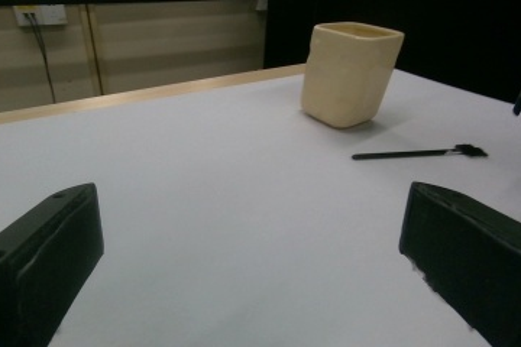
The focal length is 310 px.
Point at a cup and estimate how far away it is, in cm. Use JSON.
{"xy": [353, 46], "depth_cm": 33.4}
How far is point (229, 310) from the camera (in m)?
0.187
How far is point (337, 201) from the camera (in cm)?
27.7
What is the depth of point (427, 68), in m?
0.914
